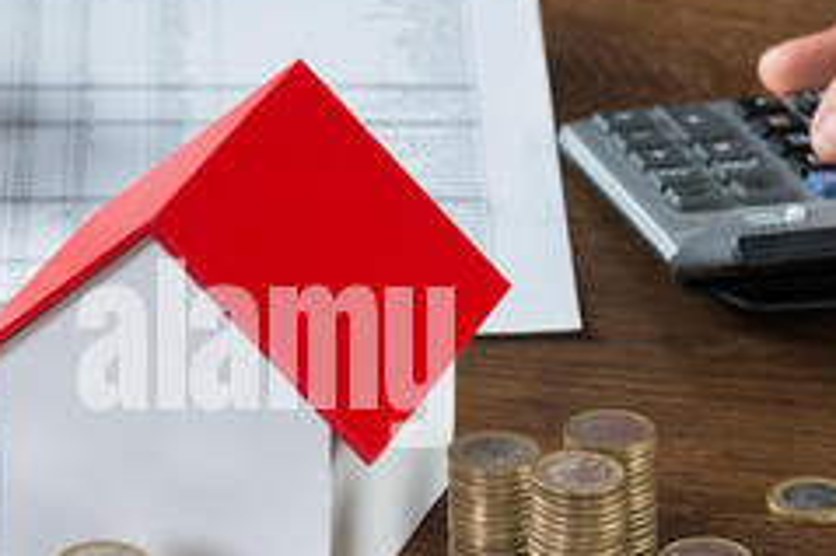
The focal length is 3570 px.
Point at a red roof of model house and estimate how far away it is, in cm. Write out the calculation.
Location: (292, 239)
Opposite edges: (103, 211), (501, 295)
Span in the image = √((501 - 103)² + (295 - 211)²) = 407 px
True span ≈ 9.3 cm
Distance = focal length · true span / span in the image = 3570 · 9.3 / 407 = 81.6 cm
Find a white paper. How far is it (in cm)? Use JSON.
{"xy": [180, 68], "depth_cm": 109.5}
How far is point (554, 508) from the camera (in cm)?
77.0
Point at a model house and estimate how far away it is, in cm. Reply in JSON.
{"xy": [239, 372], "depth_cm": 79.1}
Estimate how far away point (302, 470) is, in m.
0.794
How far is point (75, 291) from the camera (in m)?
0.797
